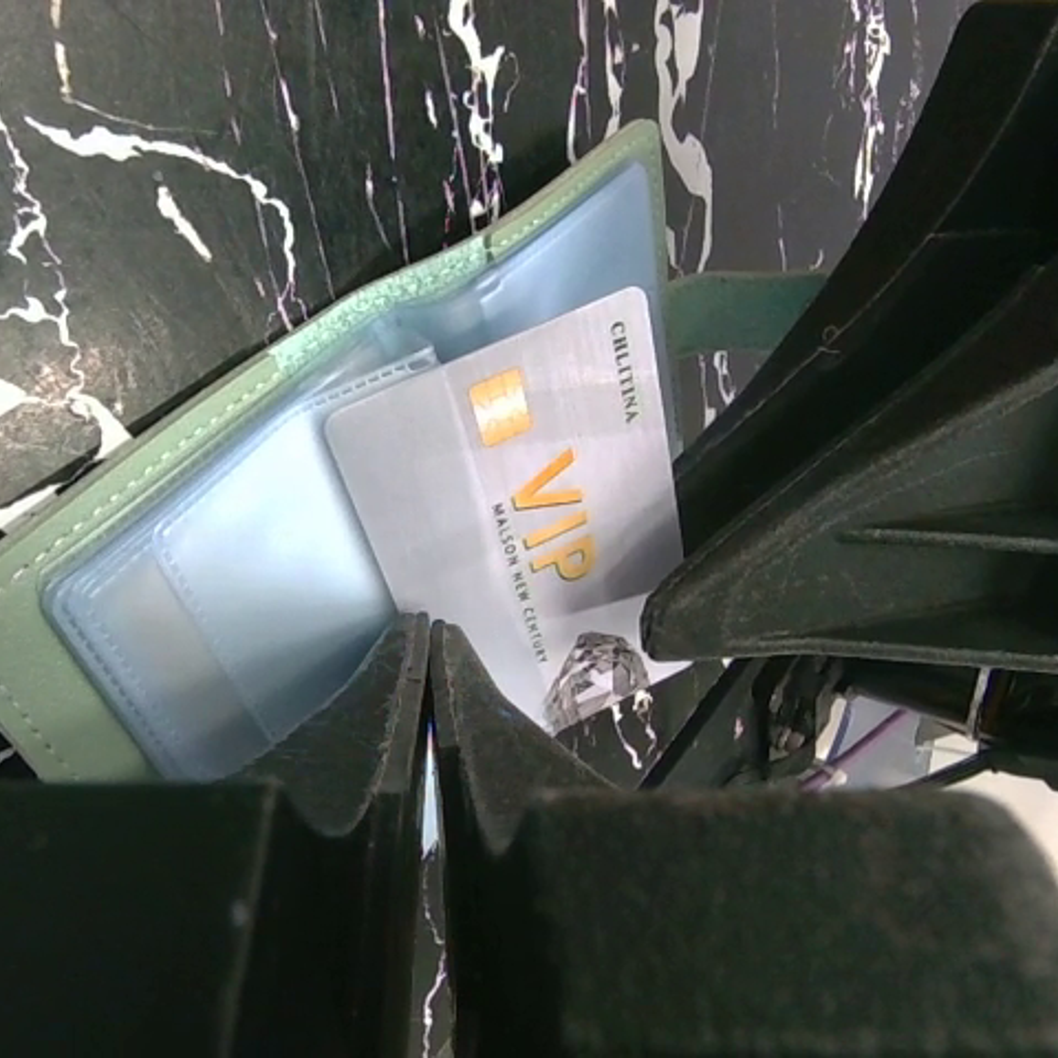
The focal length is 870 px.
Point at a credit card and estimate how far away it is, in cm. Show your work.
Location: (505, 474)
Edge pixels: (393, 592), (671, 475)
Size in the image = sqrt((671 - 393)^2 + (592 - 475)^2) = 302 px
True size: about 5.3 cm
Depth = focal length * true size / size in the image = 870 * 5.3 / 302 = 15.3 cm
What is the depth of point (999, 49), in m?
0.14
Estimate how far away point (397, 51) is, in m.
0.13
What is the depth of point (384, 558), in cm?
14.2
